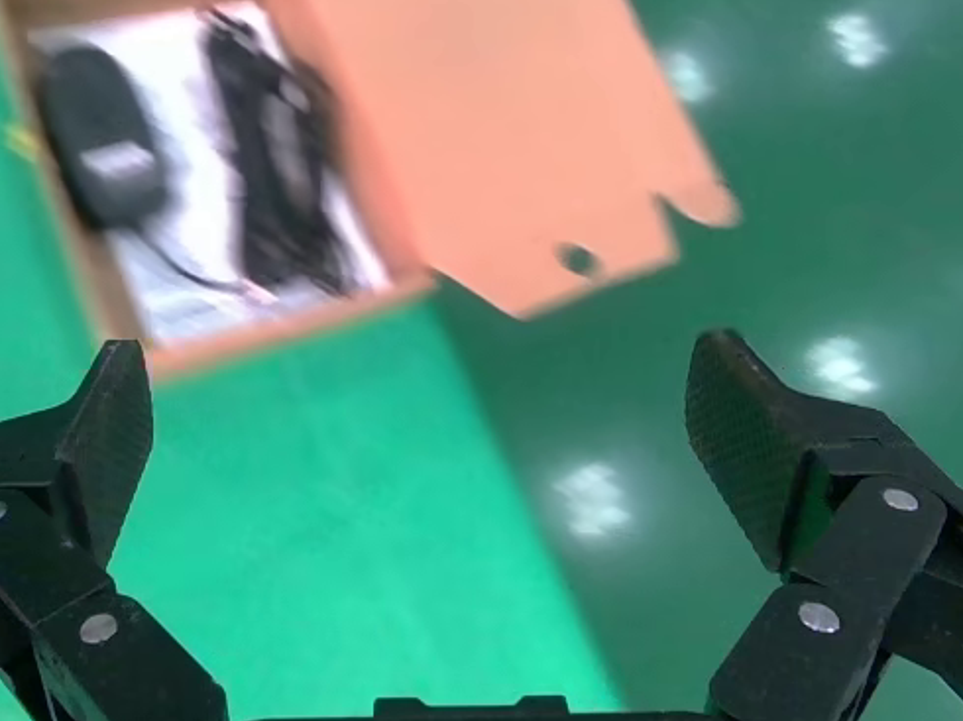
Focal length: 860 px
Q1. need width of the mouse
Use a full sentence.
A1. In reality, the mouse is 5.2cm wide.

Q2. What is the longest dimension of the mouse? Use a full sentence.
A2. Along its longest axis, the mouse measures 10.6cm.

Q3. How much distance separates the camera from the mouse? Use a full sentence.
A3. The mouse appears at a camera distance of 45.7cm.

